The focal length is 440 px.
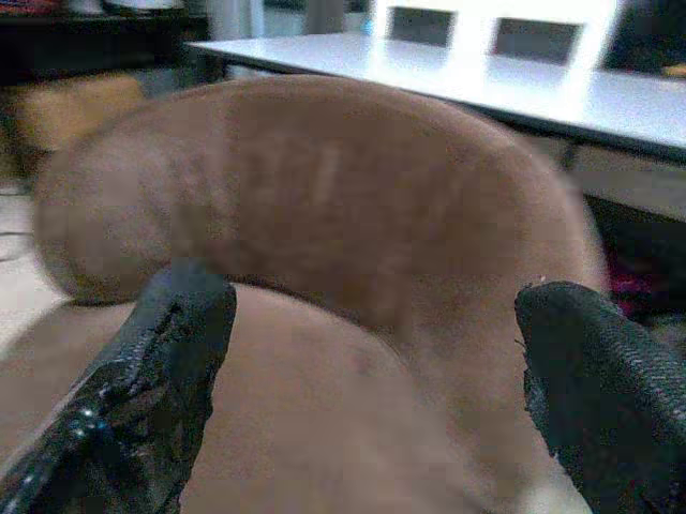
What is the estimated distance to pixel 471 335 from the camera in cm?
48.3

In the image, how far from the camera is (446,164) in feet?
2.007

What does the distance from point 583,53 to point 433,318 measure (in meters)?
0.947

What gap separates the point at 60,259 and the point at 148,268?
12.9cm

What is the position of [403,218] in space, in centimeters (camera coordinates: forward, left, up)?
(64.0, -9.0, 5.1)

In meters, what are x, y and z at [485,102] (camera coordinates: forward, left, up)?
(0.705, -0.232, 0.246)

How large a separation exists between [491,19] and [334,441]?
46.62 inches

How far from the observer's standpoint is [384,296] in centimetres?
67.6

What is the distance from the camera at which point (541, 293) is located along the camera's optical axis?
0.095m

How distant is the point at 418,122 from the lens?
25.63 inches

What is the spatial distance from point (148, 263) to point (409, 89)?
1.771ft

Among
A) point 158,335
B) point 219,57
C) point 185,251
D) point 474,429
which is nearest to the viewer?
point 158,335

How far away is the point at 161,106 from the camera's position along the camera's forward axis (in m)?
0.747

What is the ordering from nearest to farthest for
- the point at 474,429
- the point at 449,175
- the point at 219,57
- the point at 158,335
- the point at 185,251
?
1. the point at 158,335
2. the point at 474,429
3. the point at 449,175
4. the point at 185,251
5. the point at 219,57

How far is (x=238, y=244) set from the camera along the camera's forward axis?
0.782 meters

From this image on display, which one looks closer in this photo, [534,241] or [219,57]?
[534,241]

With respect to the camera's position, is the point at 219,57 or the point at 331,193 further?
the point at 219,57

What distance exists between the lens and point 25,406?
21.91 inches

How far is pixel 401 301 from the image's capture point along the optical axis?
0.646 metres

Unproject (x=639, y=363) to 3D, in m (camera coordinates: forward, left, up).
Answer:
(0.066, -0.045, -0.017)

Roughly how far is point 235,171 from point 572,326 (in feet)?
2.367

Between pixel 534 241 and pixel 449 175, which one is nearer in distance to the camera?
pixel 534 241

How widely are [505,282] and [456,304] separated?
0.241 ft
